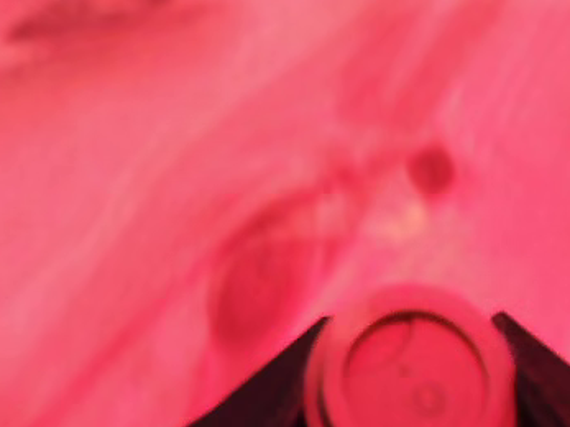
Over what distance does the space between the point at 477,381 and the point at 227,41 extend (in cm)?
10.7

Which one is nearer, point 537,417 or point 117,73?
point 537,417

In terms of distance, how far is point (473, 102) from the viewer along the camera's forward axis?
0.17m

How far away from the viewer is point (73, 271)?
147 millimetres

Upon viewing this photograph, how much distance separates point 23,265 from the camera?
0.15m

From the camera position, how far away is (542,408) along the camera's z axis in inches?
3.62

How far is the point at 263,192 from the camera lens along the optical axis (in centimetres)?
15.4

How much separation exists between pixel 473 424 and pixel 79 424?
0.07 metres

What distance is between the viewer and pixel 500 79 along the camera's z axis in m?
0.17

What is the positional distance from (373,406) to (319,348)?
0.51 inches

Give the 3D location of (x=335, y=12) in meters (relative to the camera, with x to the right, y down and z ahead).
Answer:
(0.012, -0.049, 0.180)

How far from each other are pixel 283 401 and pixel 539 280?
6.8 cm

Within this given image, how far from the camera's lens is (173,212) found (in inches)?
6.00

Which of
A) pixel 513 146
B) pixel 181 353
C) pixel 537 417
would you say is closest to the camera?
pixel 537 417

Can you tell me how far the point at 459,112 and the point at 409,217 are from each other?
3.0cm

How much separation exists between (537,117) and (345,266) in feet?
0.19

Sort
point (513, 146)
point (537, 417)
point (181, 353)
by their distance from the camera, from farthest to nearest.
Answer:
point (513, 146) > point (181, 353) > point (537, 417)

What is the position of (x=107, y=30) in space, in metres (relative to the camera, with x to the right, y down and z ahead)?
(-0.041, -0.043, 0.177)

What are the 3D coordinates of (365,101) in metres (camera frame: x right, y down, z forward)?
(0.018, -0.025, 0.166)

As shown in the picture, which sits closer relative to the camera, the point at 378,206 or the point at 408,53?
the point at 378,206

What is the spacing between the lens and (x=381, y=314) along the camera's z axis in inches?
3.97

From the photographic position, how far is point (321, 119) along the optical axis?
164 millimetres

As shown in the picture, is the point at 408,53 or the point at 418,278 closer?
the point at 418,278
